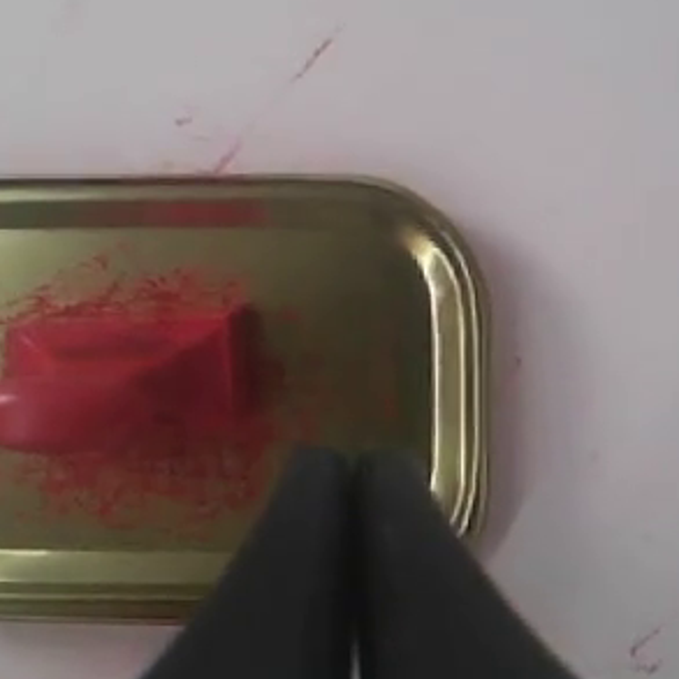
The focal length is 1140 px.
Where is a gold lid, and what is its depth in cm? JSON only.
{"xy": [381, 276], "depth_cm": 21.6}
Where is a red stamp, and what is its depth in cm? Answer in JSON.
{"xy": [114, 376], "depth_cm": 22.1}
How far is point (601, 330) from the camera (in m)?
0.216
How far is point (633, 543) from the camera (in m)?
0.217
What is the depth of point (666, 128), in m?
0.214
